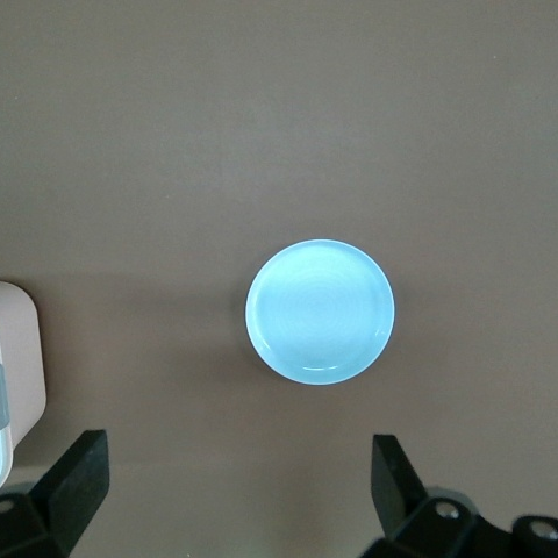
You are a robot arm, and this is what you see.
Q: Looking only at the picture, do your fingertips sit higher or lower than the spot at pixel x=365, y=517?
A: higher
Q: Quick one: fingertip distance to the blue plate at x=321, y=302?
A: 414 millimetres
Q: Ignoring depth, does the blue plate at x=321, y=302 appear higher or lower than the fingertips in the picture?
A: higher
